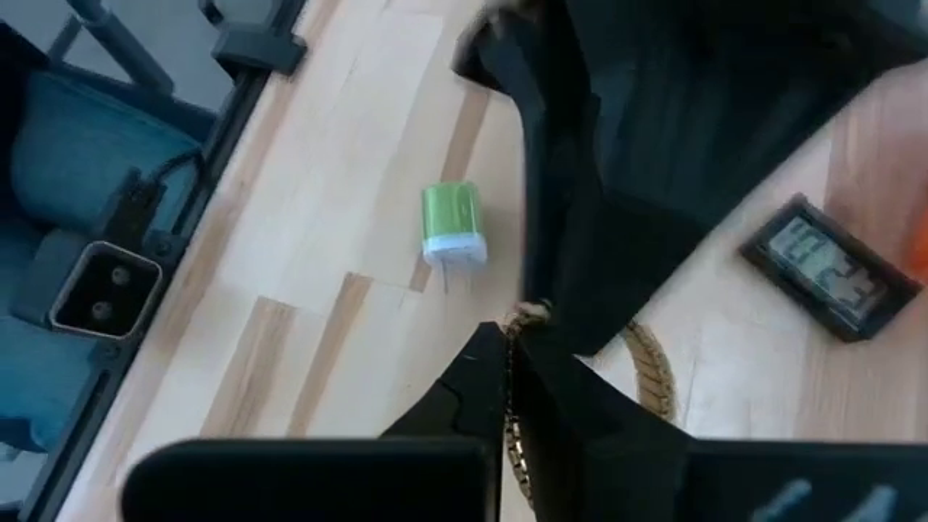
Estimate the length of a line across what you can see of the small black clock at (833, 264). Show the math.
Actual span ≈ 3.7 cm
Edge pixels: (802, 304), (854, 239)
Span in pixels = √((854 − 802)² + (304 − 239)²) = 83 px
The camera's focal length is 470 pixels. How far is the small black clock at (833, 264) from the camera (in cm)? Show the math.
Depth = focal length × actual span ÷ span in pixels = 470 × 3.7 ÷ 83 = 21.0 cm
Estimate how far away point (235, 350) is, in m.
0.245
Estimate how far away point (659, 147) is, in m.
0.088
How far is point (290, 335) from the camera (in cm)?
24.4
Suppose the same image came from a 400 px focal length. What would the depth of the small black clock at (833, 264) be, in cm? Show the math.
Depth = focal length × actual span ÷ span in pixels = 400 × 3.7 ÷ 83 = 17.8 cm
